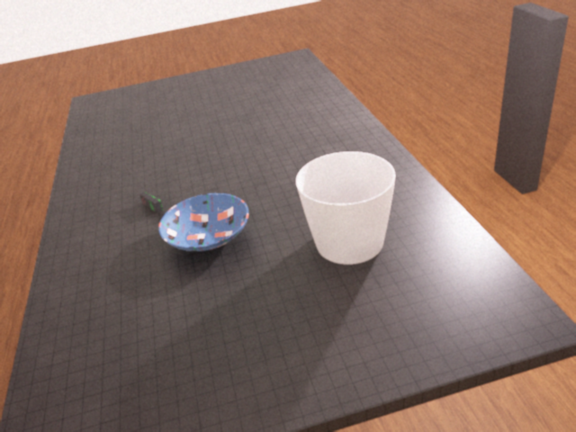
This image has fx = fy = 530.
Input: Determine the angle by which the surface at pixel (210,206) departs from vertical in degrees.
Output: 49
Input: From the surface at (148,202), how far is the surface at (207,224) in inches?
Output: 6.3
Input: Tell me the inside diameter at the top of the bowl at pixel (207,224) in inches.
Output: 6.5
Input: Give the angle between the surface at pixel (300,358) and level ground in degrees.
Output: 0
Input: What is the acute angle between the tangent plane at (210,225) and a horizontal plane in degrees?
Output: 0
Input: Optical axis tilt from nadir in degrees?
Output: 54
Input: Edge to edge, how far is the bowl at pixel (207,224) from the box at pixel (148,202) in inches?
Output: 2.9
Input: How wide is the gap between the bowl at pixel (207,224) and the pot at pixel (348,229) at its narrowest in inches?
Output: 4.7
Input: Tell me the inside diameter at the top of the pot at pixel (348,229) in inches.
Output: 6.2
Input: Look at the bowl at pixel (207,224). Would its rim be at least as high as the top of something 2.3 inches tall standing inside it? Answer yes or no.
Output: no
